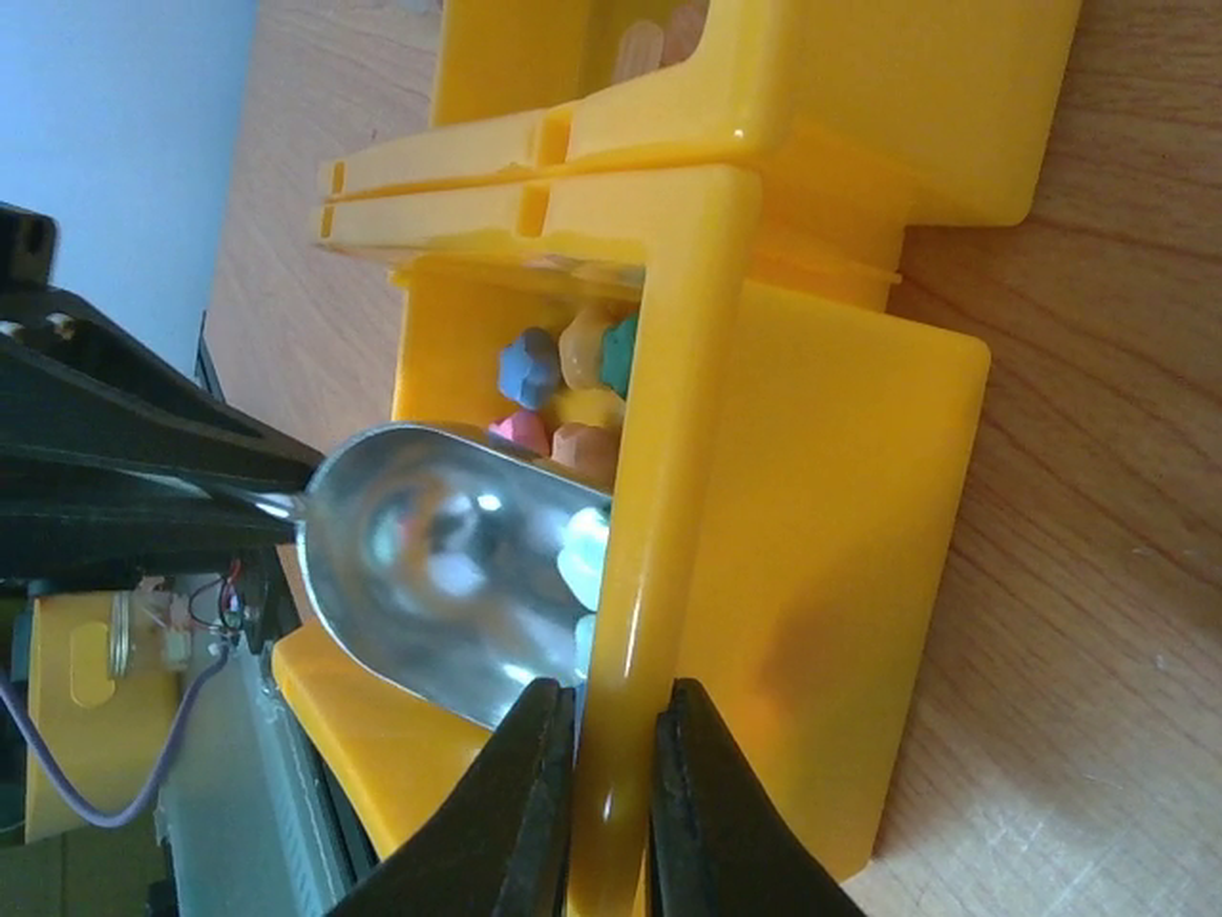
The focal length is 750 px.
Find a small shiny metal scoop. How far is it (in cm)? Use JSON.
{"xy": [430, 526], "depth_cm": 15.7}
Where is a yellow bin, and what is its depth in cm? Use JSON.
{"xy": [799, 428], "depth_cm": 10.1}
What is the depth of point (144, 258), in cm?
69.2
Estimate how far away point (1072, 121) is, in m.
0.119
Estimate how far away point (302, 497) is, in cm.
16.1
